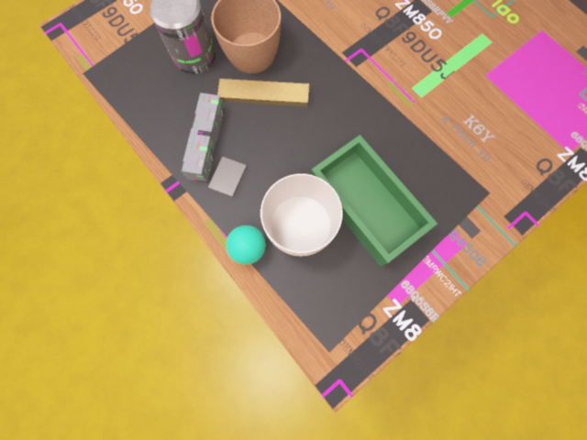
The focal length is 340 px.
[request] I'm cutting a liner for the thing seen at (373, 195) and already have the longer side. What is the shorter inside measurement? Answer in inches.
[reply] 3.0
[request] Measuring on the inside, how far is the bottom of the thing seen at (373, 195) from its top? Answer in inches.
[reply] 1.4
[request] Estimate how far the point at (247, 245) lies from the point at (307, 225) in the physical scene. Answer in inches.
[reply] 4.2
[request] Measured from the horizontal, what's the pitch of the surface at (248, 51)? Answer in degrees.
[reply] 87
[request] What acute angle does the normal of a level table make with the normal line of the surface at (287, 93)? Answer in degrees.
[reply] 0
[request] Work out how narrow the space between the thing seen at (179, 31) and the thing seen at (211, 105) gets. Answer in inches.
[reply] 2.4
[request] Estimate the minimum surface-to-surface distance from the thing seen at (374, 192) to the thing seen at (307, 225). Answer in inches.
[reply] 0.2
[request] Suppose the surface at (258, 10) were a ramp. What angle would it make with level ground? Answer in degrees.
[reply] 82
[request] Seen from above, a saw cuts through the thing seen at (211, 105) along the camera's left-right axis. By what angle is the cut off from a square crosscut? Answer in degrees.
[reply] 10
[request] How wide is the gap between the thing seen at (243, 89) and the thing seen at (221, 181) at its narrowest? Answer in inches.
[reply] 4.0
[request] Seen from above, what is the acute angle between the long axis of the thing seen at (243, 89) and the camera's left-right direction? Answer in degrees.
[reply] 4
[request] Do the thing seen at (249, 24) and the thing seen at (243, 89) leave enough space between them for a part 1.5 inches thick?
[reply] Nope
